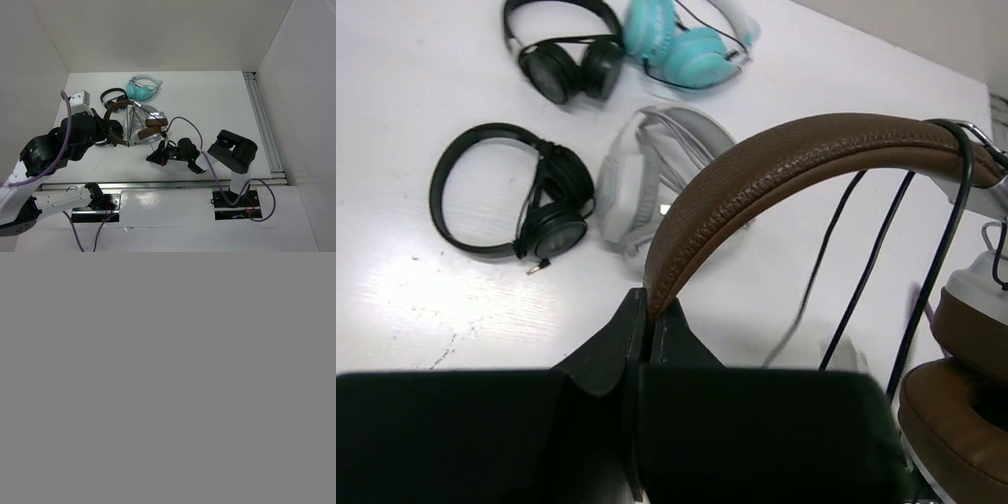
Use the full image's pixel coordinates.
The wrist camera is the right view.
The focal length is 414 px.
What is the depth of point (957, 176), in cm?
11.8
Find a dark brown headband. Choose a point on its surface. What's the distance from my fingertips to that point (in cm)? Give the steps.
Where the fingertips would meet: pixel (655, 302), depth ~ 14.9 cm
Dark brown headband: pixel (798, 158), depth ~ 10.7 cm
Forward = object depth - fingertip depth = 10.7 - 14.9 = -4.2 cm
Right of the fingertips ~ 3.9 cm
Down from the fingertips ~ -4.2 cm
Distance = sqrt(forward**2 + right**2 + down**2) = sqrt((-4.2)**2 + 3.9**2 + (-4.2)**2) = 7.1 cm
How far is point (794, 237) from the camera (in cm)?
58.4
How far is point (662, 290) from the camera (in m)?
0.118
